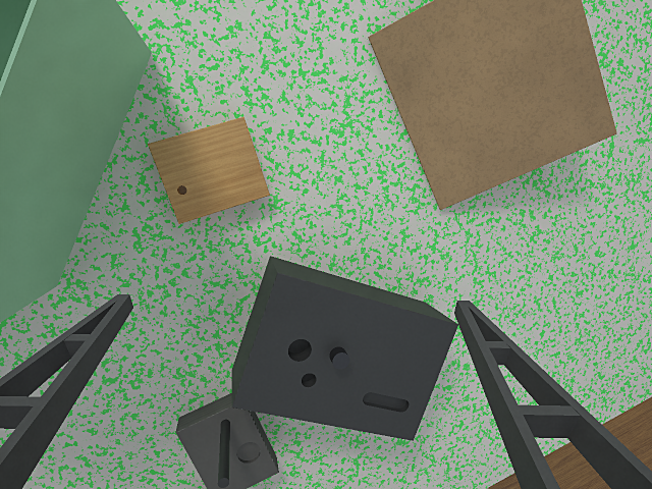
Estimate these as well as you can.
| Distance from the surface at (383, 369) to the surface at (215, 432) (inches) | 5.7 |
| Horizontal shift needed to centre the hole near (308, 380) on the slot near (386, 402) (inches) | 2.6 |
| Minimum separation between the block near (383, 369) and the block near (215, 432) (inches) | 0.5 |
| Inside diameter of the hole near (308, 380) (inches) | 0.4 |
